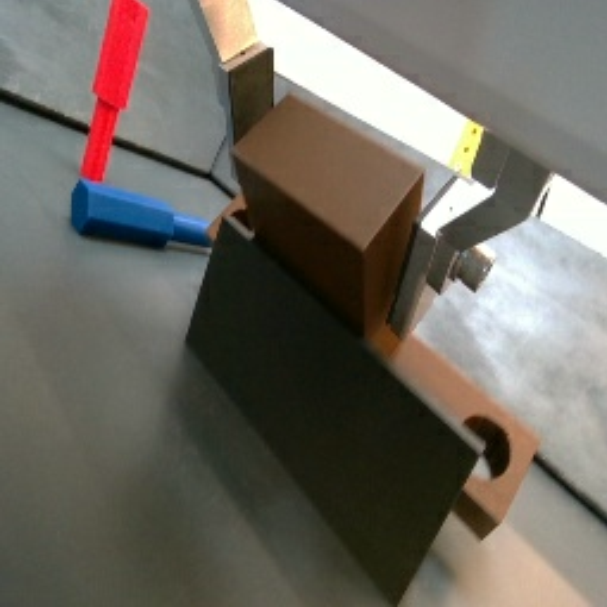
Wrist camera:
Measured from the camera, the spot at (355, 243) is 105 mm away.
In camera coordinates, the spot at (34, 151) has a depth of 261 mm.
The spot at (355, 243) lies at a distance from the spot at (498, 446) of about 99 mm.
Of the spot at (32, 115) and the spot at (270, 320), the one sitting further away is the spot at (32, 115).
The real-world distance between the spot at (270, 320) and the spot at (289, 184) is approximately 44 mm.
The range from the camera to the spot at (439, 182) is 444 mm.
